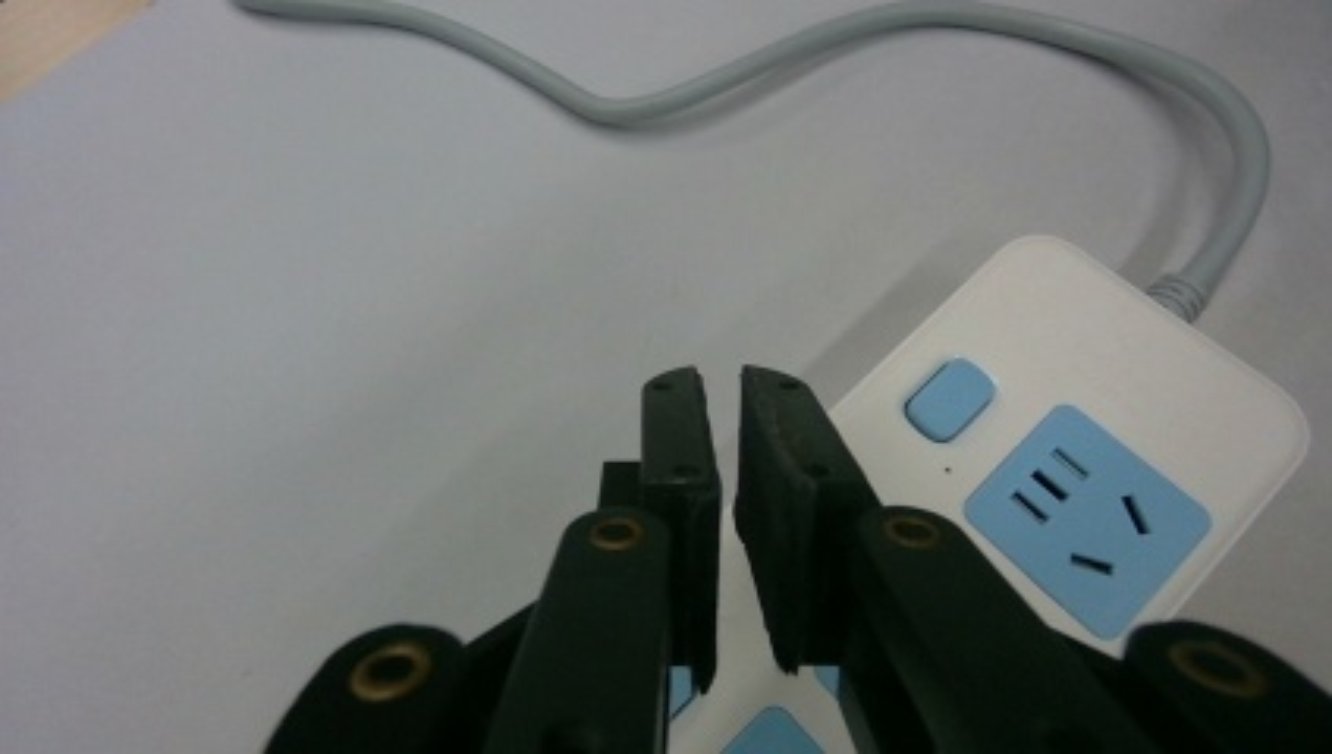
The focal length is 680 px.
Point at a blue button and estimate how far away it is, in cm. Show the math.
Pixel: (950, 397)
Endpoints: (928, 378), (970, 420)
Span in the image = √((970 − 928)² + (420 − 378)²) = 59 px
True span ≈ 1.2 cm
Distance = focal length × true span / span in the image = 680 × 1.2 / 59 = 13.8 cm
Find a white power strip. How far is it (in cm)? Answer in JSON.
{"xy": [1085, 472], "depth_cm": 13.5}
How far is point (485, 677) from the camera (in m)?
0.062
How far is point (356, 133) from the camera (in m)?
0.224
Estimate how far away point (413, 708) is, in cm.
5.4
